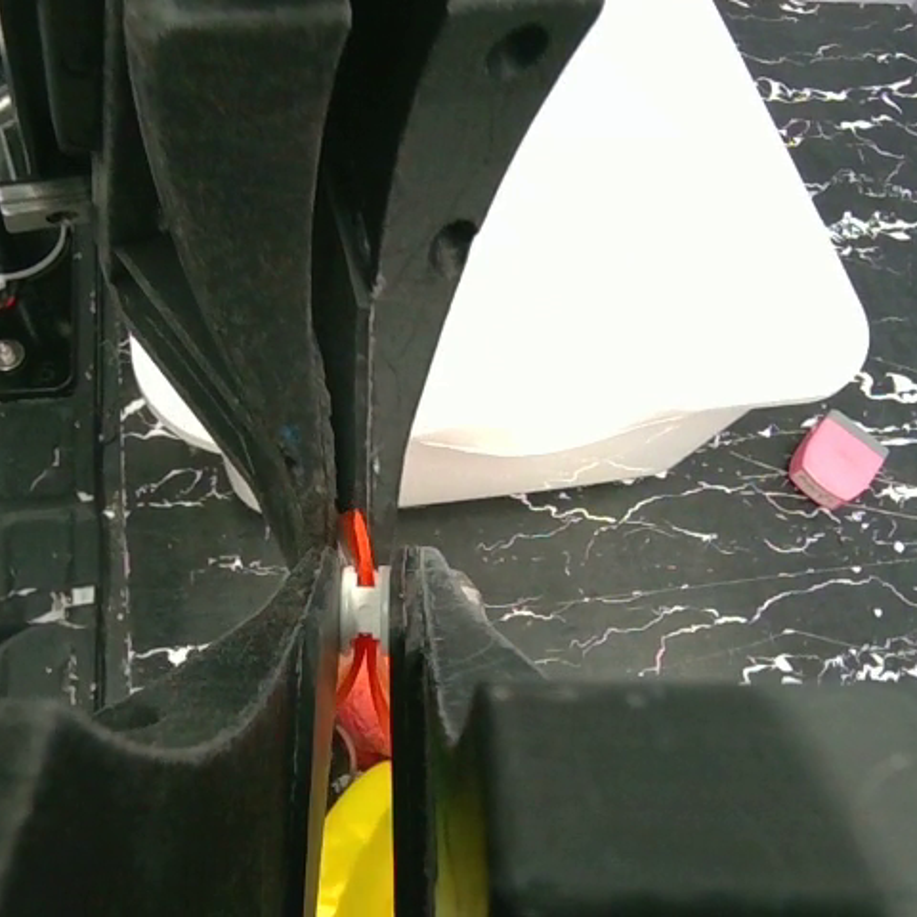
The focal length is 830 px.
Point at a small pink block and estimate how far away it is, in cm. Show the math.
Position in the image: (837, 463)
Edges: (806, 440), (868, 488)
Size in pixels = √((868 - 806)² + (488 - 440)²) = 78 px
Actual size ≈ 4.5 cm
Distance from the camera = focal length × actual size / size in pixels = 830 × 4.5 / 78 = 47.9 cm
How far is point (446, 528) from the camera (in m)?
0.45
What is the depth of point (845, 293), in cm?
37.1
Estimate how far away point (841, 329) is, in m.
0.36
